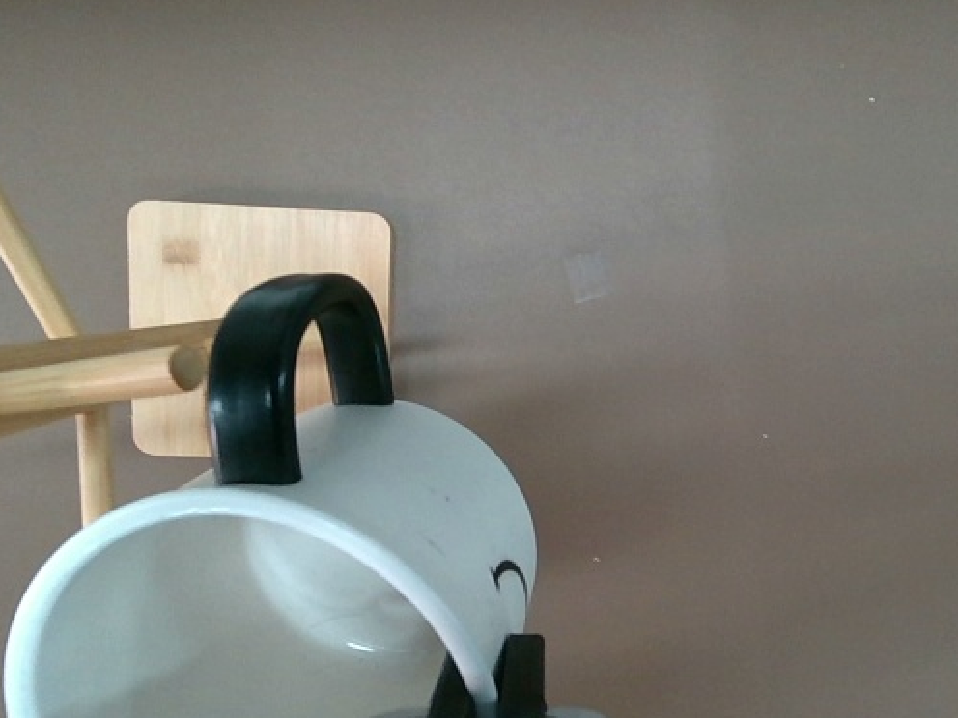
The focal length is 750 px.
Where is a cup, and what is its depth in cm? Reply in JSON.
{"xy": [292, 595], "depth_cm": 21.4}
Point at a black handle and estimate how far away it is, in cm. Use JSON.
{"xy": [253, 359], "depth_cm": 13.3}
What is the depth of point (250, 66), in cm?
46.0
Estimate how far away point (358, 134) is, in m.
0.469
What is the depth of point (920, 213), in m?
0.499
